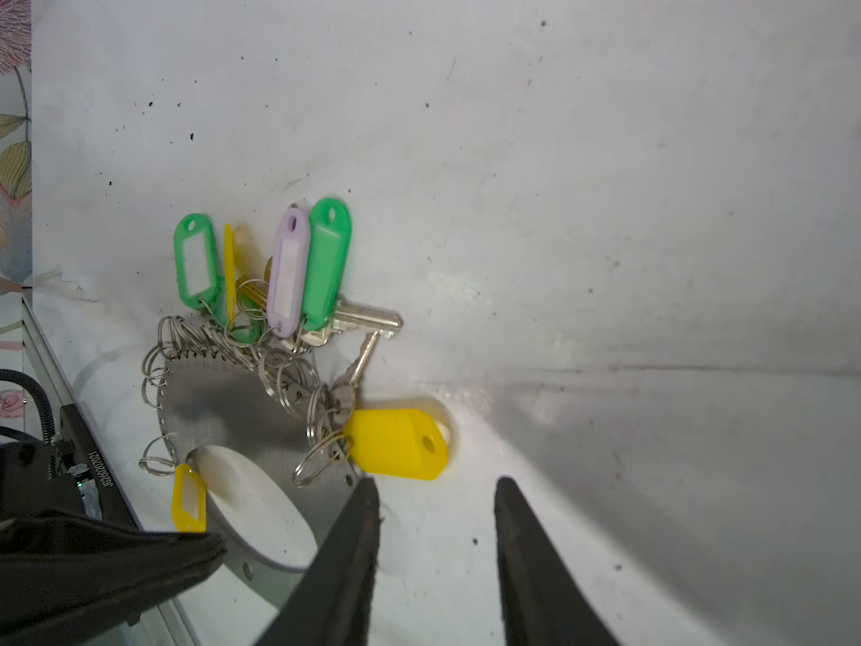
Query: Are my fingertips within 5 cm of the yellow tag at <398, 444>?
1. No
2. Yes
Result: 2.
